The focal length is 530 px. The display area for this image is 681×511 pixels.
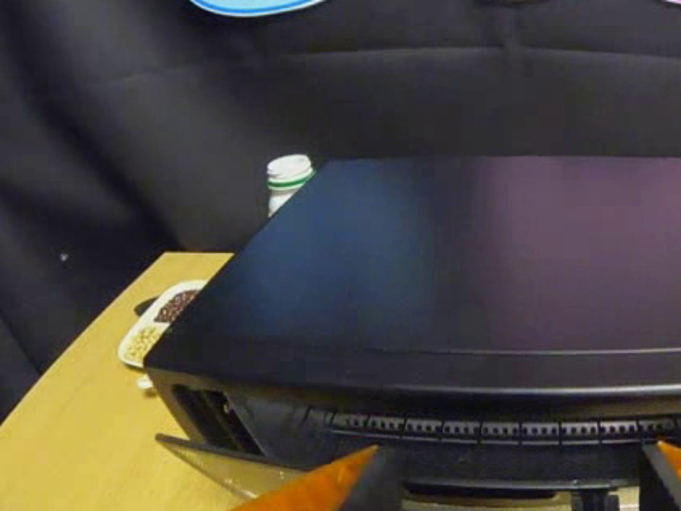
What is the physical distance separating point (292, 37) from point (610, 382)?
2.019 ft

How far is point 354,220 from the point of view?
0.900ft

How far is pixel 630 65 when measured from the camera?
21.41 inches

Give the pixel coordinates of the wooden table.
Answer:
(47, 463)

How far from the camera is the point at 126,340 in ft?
1.718

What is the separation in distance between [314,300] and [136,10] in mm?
650

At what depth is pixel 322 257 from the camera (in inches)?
9.70

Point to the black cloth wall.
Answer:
(15,74)

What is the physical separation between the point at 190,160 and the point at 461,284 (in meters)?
0.614

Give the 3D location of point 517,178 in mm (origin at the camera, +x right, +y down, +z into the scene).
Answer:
(101, -52, 291)

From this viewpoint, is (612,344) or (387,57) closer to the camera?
(612,344)

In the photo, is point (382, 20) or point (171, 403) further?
point (382, 20)

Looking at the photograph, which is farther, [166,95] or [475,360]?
[166,95]

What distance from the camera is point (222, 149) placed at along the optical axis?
2.349 feet

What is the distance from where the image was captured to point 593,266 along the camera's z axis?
196 mm

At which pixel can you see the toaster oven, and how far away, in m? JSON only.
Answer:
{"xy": [536, 284], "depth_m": 0.194}

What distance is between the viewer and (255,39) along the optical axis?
2.059 feet

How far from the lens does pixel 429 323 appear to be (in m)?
0.186

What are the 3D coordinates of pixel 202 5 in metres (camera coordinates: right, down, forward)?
(-0.212, -0.361, 0.614)

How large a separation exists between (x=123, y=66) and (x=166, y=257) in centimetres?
31.0
